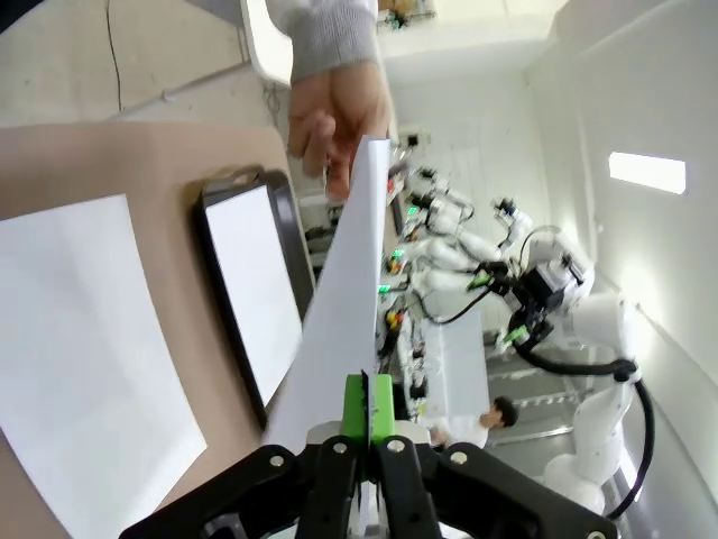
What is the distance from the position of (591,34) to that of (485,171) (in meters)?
2.31

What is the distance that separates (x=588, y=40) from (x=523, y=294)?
341.6cm

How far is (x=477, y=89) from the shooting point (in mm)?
4457

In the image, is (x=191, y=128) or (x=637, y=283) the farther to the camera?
(x=637, y=283)

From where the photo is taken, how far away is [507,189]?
474.3 centimetres

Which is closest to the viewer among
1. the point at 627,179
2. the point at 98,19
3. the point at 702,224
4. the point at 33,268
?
the point at 33,268

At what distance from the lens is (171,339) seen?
39.8 centimetres

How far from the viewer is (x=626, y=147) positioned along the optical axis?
2.61 m

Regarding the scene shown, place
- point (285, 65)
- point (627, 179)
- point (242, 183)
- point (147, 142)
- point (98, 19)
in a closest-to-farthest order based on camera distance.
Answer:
point (147, 142) < point (242, 183) < point (285, 65) < point (98, 19) < point (627, 179)

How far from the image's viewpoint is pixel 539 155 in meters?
4.55

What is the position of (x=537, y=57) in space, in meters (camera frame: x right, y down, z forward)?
(2.105, -2.513, 3.926)

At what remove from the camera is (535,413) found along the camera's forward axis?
4.43 meters

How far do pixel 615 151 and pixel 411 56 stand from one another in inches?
89.87

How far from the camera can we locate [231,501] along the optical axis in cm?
8.6

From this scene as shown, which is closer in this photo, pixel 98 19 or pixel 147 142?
pixel 147 142

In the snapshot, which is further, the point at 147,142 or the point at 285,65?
the point at 285,65

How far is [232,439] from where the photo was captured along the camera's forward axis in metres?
0.48

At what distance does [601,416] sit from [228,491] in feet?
2.65

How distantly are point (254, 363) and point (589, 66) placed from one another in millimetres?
3752

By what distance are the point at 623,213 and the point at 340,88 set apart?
11.479 feet

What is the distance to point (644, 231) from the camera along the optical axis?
2.57 metres

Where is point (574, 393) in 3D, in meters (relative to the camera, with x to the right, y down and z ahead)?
(2.736, 1.503, 4.433)

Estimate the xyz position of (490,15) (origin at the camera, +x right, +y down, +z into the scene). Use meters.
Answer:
(1.420, -2.746, 3.529)
